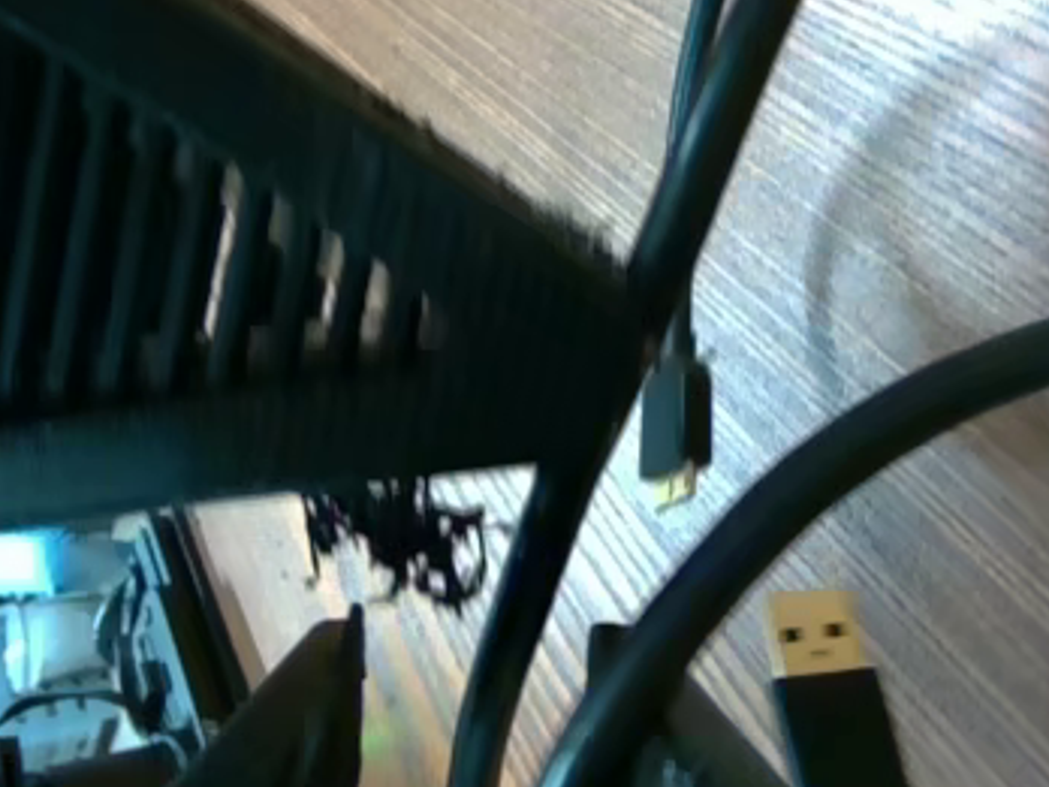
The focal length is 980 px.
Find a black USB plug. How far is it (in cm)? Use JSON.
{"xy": [842, 746], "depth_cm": 12.9}
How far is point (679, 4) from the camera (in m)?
0.238
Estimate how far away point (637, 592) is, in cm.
24.3
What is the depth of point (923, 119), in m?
0.186
